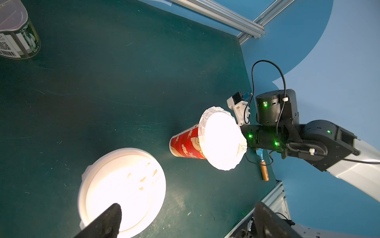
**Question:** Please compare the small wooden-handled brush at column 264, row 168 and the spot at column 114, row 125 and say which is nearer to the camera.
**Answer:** spot at column 114, row 125

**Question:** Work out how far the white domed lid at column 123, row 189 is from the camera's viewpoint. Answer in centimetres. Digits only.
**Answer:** 14.0

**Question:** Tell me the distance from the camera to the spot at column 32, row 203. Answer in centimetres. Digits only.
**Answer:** 21.7

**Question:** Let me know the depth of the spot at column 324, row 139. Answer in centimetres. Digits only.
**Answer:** 23.4

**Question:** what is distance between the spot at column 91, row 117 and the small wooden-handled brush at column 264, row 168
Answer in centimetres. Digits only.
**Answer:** 63.5

